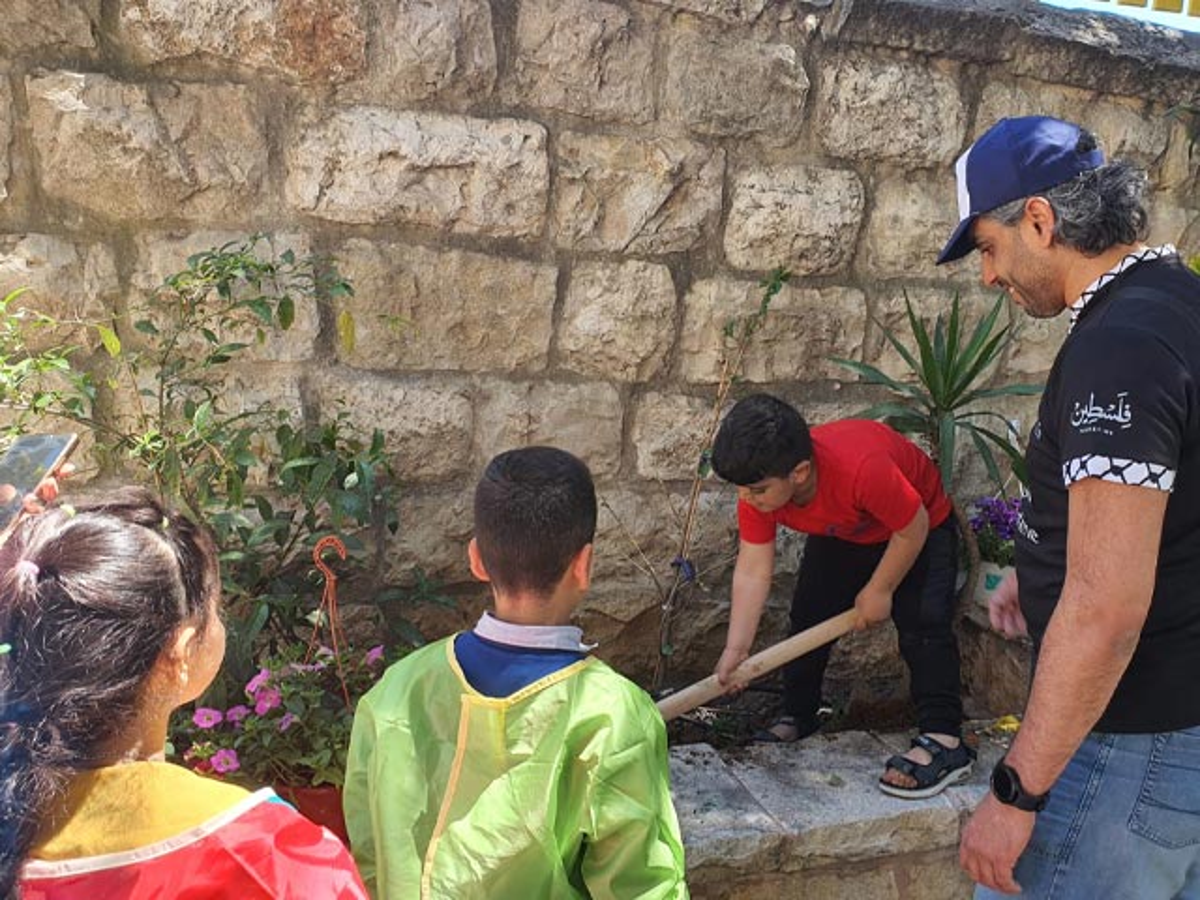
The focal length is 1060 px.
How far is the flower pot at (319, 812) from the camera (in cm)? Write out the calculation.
Edge pixels: (276, 788), (347, 837)
Real size ≈ 19.3 cm
Apparent size = √((347 − 276)² + (837 − 788)²) = 86 px
Depth = focal length × real size ÷ apparent size = 1060 × 19.3 ÷ 86 = 237.9 cm
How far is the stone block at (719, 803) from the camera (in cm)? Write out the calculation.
Edge pixels: (695, 744), (695, 877)
Real size ≈ 31.2 cm
Apparent size = 877 − 744 = 133 px
Depth = focal length × real size ÷ apparent size = 1060 × 31.2 ÷ 133 = 248.7 cm
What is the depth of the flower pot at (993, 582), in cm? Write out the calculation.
Edge pixels: (1009, 566), (981, 608)
Real size ≈ 15.5 cm
Apparent size = √((1009 − 981)² + (608 − 566)²) = 50 px
Depth = focal length × real size ÷ apparent size = 1060 × 15.5 ÷ 50 = 328.6 cm
